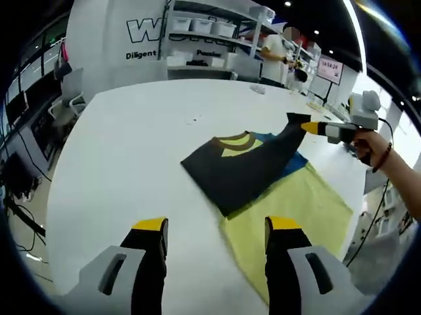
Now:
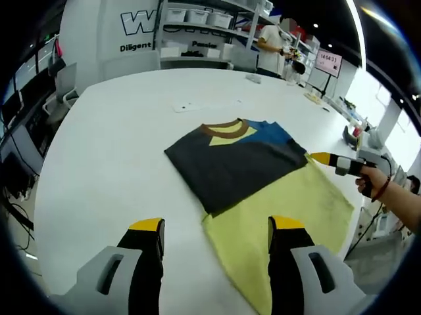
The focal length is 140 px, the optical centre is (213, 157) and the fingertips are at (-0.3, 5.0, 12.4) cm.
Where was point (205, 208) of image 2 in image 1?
[222, 212]
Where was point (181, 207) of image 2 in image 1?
[200, 212]
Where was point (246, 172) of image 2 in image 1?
[254, 180]
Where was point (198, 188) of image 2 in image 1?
[214, 195]
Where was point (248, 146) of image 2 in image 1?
[255, 156]
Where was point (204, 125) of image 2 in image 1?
[216, 138]
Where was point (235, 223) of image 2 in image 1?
[247, 225]
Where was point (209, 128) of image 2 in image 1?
[220, 141]
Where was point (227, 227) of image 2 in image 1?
[241, 228]
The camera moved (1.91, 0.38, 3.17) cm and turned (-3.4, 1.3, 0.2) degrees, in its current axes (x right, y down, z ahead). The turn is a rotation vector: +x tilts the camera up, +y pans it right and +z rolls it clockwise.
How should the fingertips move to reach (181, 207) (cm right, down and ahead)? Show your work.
In image 1: (200, 212)
Lens distortion: too large to triangulate
Depth by eye ≈ 19.7 cm
Right of the camera ≈ -4.8 cm
Down from the camera ≈ 7.4 cm
From the fingertips = (right, down, depth) − fingertips = (-4.8, 7.4, 19.7) − (-0.3, 5.0, 12.4) = (-4.5, 2.4, 7.3) cm
Between the fingers? no
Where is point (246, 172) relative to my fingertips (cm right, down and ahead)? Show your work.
In image 1: (254, 180)
Lens distortion: small
Without the rotation = (254, 180) rotated by (3.4, -1.3, -0.2) degrees = (250, 171)
Parallax in x = 250 − 246 = 4 px, too small to triangulate
Depth by eye ≈ 25.7 cm
Right of the camera = (x − centre x) × depth ÷ focal length = (246 − 213) × 25.7 ÷ 140 = 6.1 cm
Down from the camera = (y − centre y) × depth ÷ focal length = (172 − 157) × 25.7 ÷ 140 = 2.8 cm
From the fingertips = (right, down, depth) − fingertips = (6.1, 2.8, 25.7) − (-0.3, 5.0, 12.4) = (6.4, -2.2, 13.3) cm
Between the fingers? no
